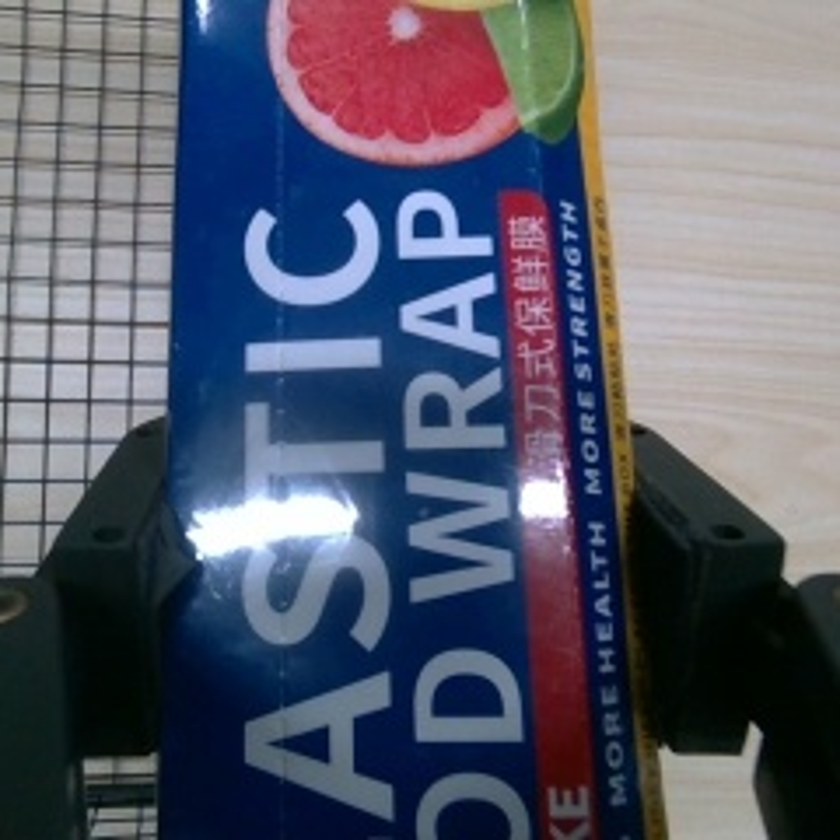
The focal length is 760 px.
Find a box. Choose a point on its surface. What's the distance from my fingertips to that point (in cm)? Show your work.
Where the fingertips would meet: at (376, 470), depth ≈ 11.4 cm
Box: at (400, 663), depth ≈ 7.6 cm
Ahead = object depth − fingertip depth = 7.6 − 11.4 = -3.8 cm
Right of the fingertips ≈ -0.1 cm
Down from the fingertips ≈ 1.7 cm
Distance = √(ahead² + right² + down²) = √((-3.8)² + (-0.1)² + 1.7²) = 4.2 cm
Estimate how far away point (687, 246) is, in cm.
27.7
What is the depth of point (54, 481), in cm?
24.2
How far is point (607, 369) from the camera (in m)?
0.083
